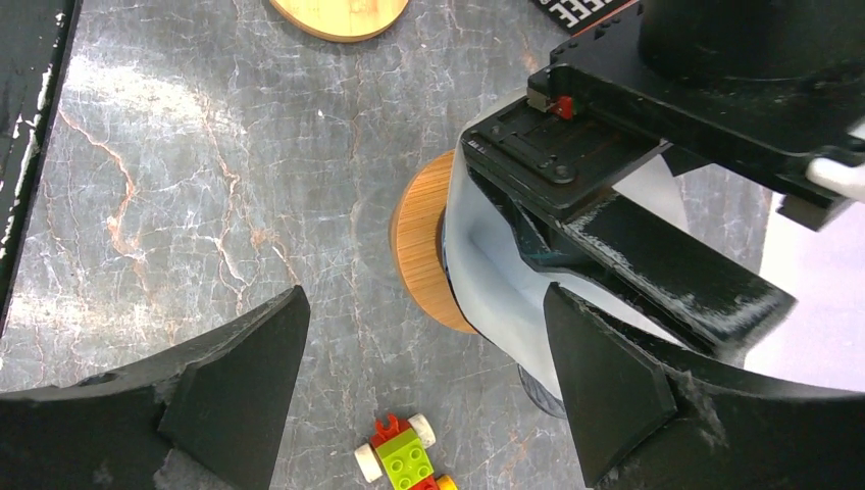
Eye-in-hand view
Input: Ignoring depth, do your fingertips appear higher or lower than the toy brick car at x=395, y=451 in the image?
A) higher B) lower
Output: A
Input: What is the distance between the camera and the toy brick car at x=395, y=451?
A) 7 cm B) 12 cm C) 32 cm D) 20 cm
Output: C
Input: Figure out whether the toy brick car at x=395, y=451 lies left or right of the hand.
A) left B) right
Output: A
